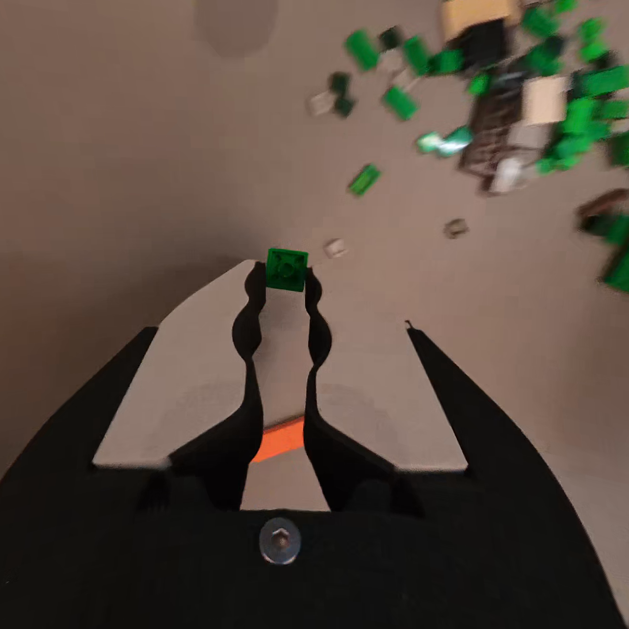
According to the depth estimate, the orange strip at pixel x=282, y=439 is 20.6 cm from the camera.
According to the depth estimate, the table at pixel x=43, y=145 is 14.8 cm from the camera.
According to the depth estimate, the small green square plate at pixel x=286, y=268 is 14.1 cm from the camera.
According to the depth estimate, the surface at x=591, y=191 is 20.2 cm from the camera.
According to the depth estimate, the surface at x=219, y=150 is 16.3 cm from the camera.
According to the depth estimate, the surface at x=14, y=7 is 13.2 cm from the camera.
